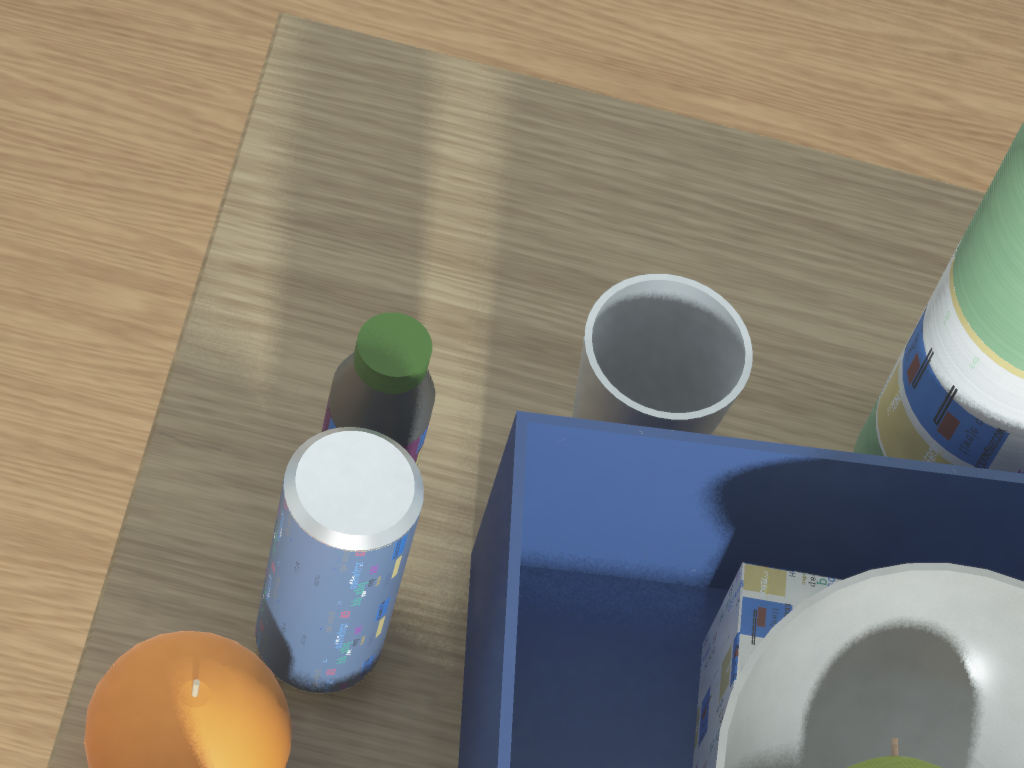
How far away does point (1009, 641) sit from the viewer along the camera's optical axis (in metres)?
1.096

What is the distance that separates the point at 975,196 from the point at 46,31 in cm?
112.2

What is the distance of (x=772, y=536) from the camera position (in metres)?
1.185

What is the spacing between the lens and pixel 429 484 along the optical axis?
1.233 metres

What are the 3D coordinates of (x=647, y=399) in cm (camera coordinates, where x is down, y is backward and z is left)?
(0.7, -124.5, -5.9)

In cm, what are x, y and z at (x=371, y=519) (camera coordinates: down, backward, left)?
(5.0, -106.6, 5.2)

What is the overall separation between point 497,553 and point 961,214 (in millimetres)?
352

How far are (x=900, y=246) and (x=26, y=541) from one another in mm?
910

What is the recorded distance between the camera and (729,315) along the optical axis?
3.870 feet

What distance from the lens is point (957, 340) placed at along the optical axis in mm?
1143

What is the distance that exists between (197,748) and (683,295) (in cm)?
28.0

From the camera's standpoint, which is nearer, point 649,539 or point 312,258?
point 649,539

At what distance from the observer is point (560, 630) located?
47.38 inches

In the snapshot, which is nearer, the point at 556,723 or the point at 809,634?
the point at 809,634

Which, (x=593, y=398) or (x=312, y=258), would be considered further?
(x=312, y=258)

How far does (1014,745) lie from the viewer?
3.620 feet

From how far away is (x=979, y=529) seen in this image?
1.172 m

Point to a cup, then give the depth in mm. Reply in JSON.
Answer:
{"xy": [662, 356], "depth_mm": 1221}
